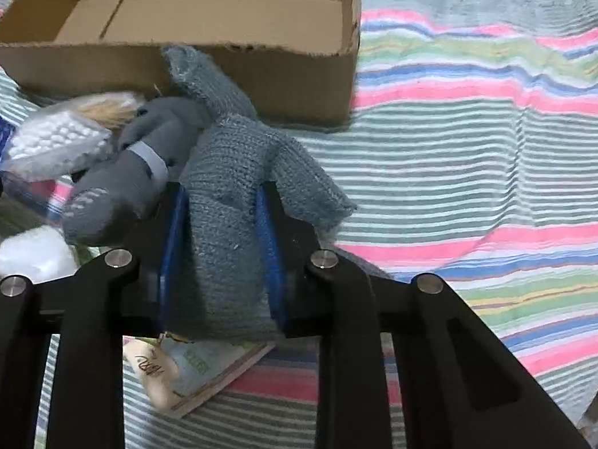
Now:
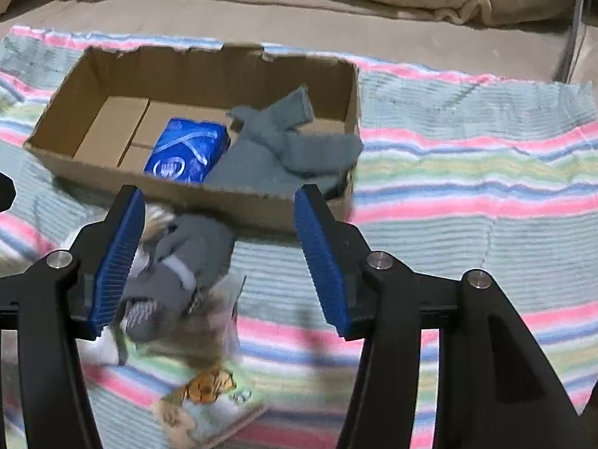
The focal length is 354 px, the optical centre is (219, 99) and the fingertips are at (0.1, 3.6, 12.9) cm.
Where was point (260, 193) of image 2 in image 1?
[241, 44]
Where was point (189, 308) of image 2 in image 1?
[159, 205]
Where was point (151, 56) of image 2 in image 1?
out of view
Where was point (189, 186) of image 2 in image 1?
[155, 46]
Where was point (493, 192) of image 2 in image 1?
[518, 78]
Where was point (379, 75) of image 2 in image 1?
out of view
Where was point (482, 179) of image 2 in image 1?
[505, 63]
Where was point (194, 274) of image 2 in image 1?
[166, 163]
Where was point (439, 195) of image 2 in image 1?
[460, 77]
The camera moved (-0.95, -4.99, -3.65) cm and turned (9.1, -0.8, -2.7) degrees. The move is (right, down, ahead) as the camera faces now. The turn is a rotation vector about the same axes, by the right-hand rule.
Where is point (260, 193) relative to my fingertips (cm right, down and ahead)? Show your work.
Same point in image 1: (241, 44)
Lens distortion: small
With the camera's turn undone = (241, 44) rotated by (-9.1, 0.8, 2.7) degrees = (247, 102)
Disparity in y = 102 − 193 = -91 px
Pixels from centre = 102 − 99 = 3 px
Depth = (focal length × move down − pixels from centre × move ahead) / disparity = (354 × (-4.99) − 3 × (-3.65)) / (-91) = (-1766.46 − (-10.95)) / (-91) = -1755.51 / (-91) = 19.3 cm
Right of the camera ≈ 2.3 cm
Down from the camera ≈ 5.3 cm
Offset = (right, down, depth) − fingertips = (2.3, 5.3, 19.3) − (0.1, 3.6, 12.9) = (2.2, 1.7, 6.4) cm
Is that point where the fingertips would close? no
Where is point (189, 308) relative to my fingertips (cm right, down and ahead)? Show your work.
Same point in image 1: (159, 205)
Lens distortion: too large to triangulate
Estimated depth ≈ 18.3 cm
Right of the camera ≈ -1.8 cm
Down from the camera ≈ 12.4 cm
Offset = (right, down, depth) − fingertips = (-1.8, 12.4, 18.3) − (0.1, 3.6, 12.9) = (-1.9, 8.8, 5.4) cm
Is that point where the fingertips would close? no
